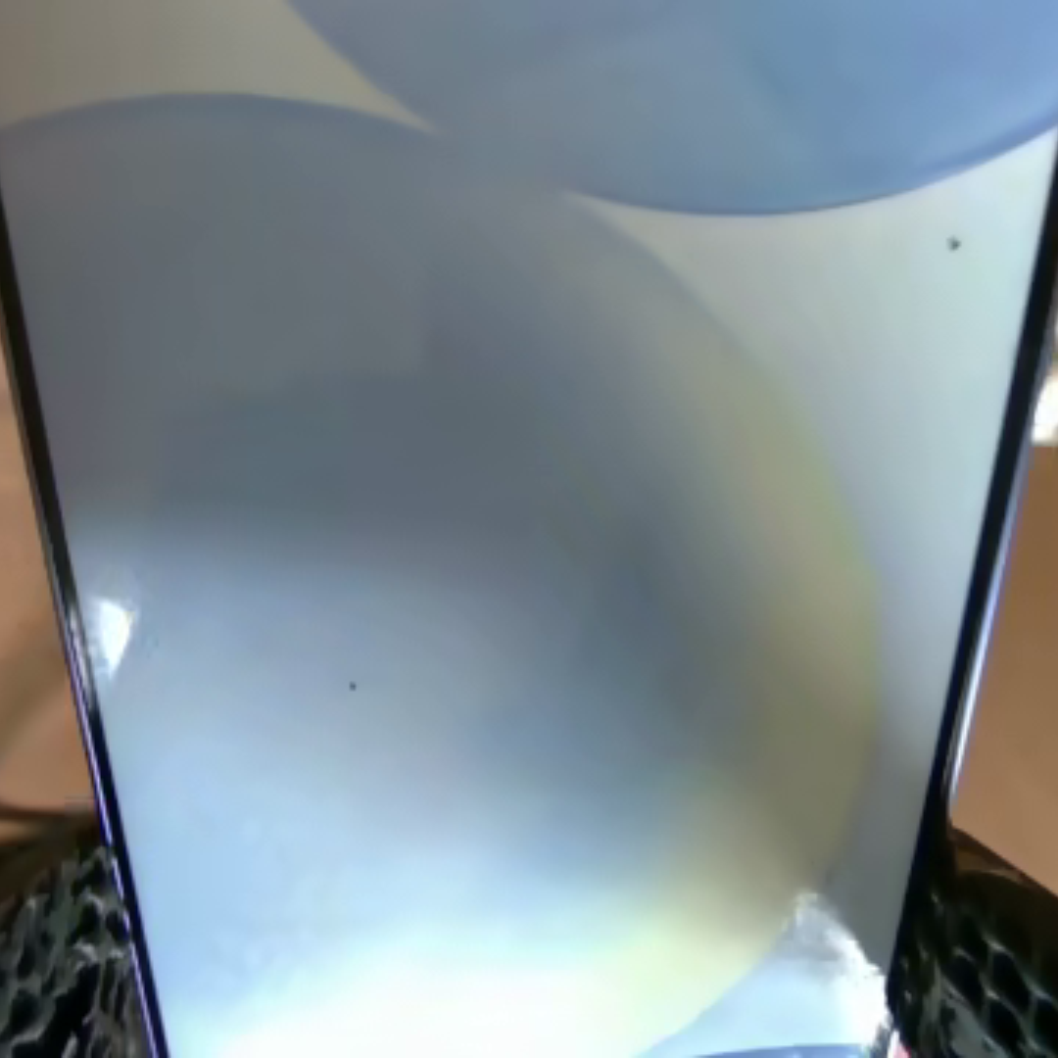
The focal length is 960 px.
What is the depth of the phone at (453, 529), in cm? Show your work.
Physical size ≈ 7.8 cm
Endpoints: (45, 529), (1009, 529)
Size in pixels = 1009 − 45 = 964 px
Distance = focal length × physical size / size in pixels = 960 × 7.8 / 964 = 7.8 cm
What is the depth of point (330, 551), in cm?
7.8
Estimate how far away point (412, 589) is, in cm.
8.0
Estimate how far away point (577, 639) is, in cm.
8.1
